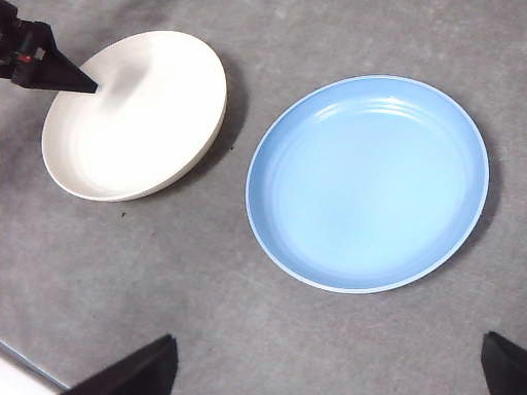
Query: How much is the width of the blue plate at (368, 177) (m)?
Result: 0.198 m
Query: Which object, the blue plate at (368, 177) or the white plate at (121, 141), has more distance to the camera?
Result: The white plate
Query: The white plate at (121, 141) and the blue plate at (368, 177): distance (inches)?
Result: 10.5 in
